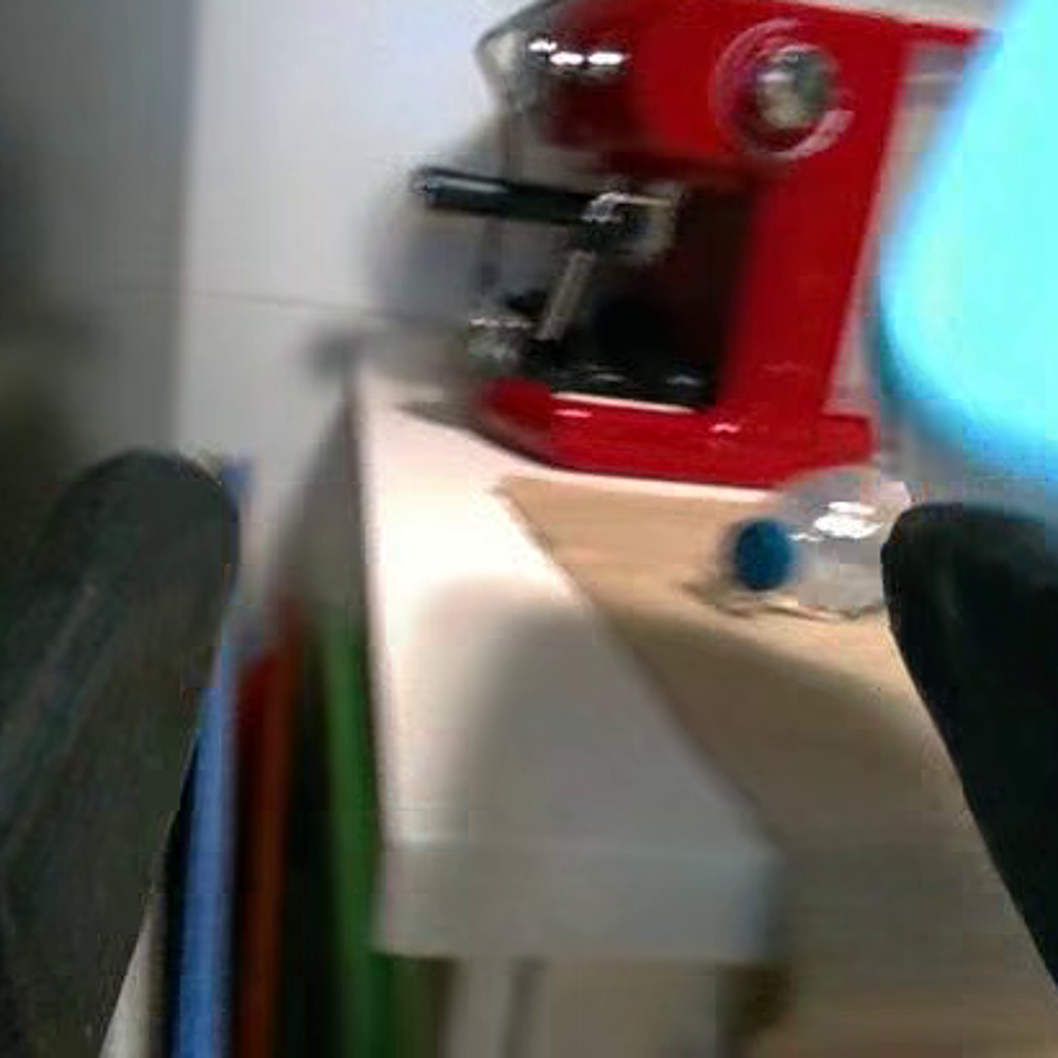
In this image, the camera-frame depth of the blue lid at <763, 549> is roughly 403 millimetres.
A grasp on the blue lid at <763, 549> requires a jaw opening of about 24 millimetres.
